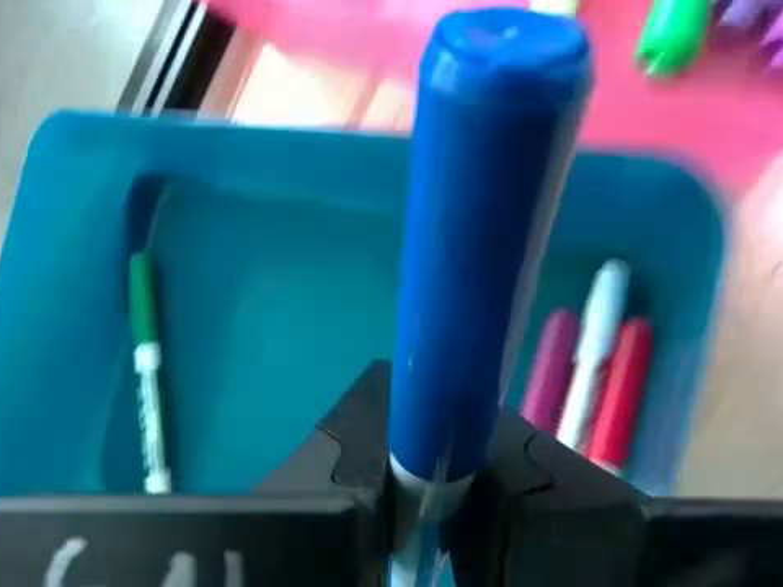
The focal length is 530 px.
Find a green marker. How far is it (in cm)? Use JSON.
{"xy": [681, 49], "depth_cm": 16.4}
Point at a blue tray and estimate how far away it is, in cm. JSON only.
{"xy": [274, 242], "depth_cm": 23.8}
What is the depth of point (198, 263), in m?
0.256
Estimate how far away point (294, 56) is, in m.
0.250
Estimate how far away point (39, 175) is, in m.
0.221
